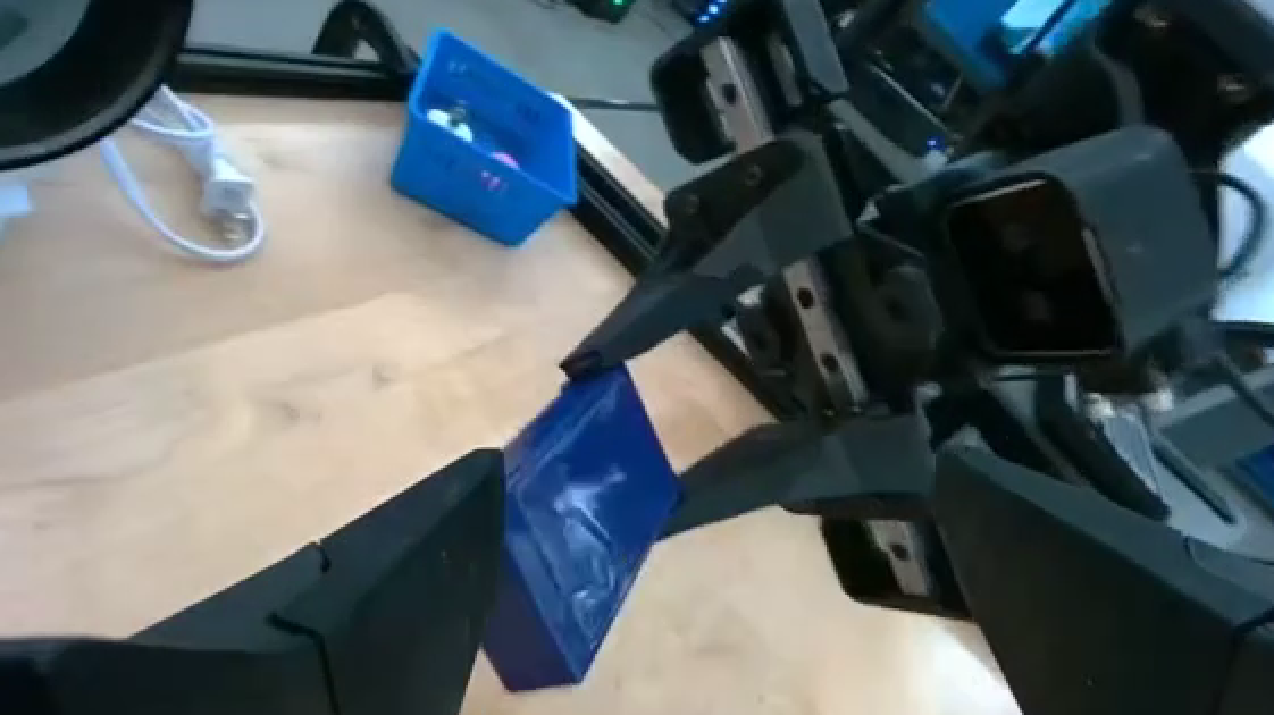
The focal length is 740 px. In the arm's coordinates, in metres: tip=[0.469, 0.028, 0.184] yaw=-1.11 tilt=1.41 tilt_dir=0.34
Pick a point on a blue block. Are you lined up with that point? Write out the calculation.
Blue block: pixel (591, 486)
Where the gripper would land if lowered vertically: (600, 582)
Error right in the image ≈ -0.006 m
Error up in the image ≈ 0.015 m
Image right, in the arm's axes = (cos(yaw), sin(yaw)) = (cos(-1.11), sin(-1.11)) = (0.445, -0.896)
Image up, in the arm's axes = (-sin(yaw), cos(yaw)) = (0.896, 0.445)
Move = error right * image right + error up * image up = -0.006 * (0.445, -0.896) + 0.015 * (0.896, 0.445) = (0.011, 0.012) m
New position = tip + move = (0.469, 0.028) + (0.011, 0.012) = (0.480, 0.040) m
Length of the move = sqrt(0.011^2 + 0.012^2) = 0.016 m
Lined up (within 0.02 m)? 0.016 < 0.02, so yes
